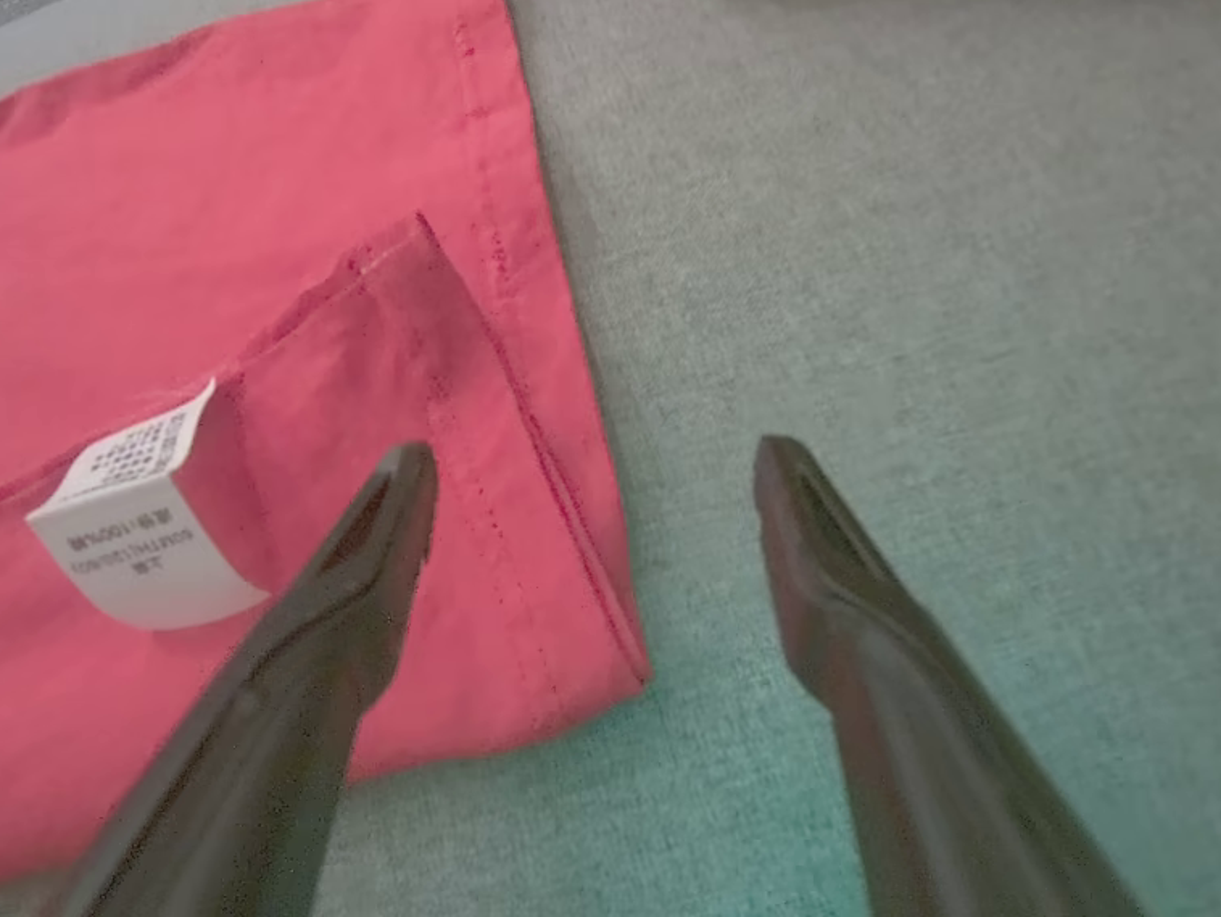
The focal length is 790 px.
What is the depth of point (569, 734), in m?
0.131
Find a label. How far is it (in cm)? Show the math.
Position in the image: (139, 532)
Endpoints: (117, 432), (164, 629)
Size in the image = sqrt((164 - 117)^2 + (629 - 432)^2) = 203 px
Actual size ≈ 3.6 cm
Depth = focal length * actual size / size in the image = 790 * 3.6 / 203 = 14.0 cm
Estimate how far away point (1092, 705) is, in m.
0.118
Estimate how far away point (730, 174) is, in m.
0.182
